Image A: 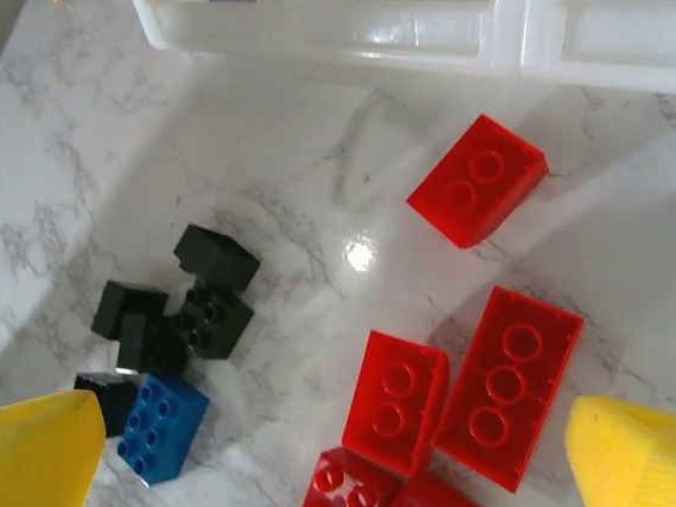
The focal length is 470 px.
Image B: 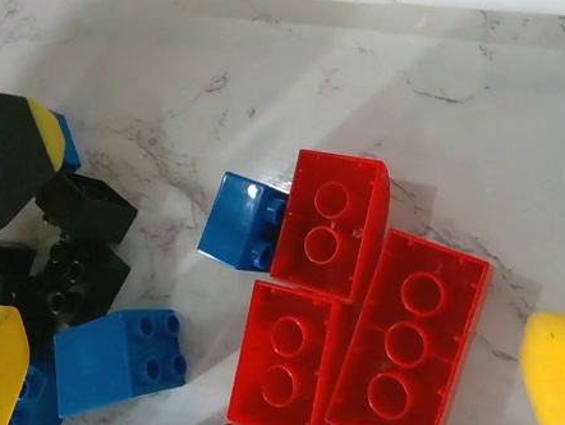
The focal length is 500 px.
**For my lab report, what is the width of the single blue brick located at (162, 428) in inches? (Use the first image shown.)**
1.4 inches

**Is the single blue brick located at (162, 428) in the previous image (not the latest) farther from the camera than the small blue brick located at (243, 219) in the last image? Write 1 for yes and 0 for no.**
1

